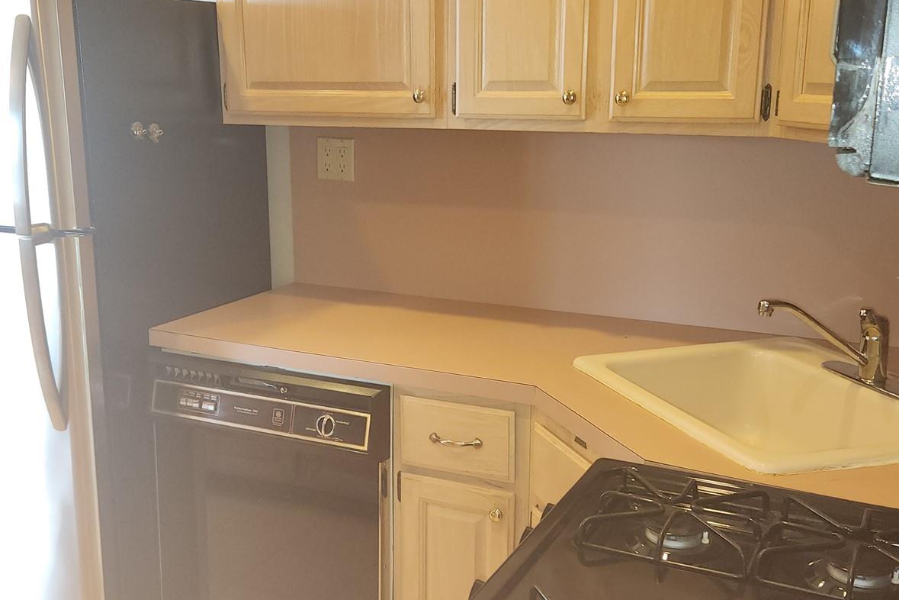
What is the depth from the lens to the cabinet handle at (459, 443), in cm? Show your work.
Edge pixels: (428, 438), (483, 445)
Actual size across the line of sight ≈ 11.1 cm
Size in the image = √((483 − 428)² + (445 − 438)²) = 55 px
Focal length ≈ 1040 px
Depth = focal length × actual size / size in the image = 1040 × 11.1 / 55 = 209.9 cm
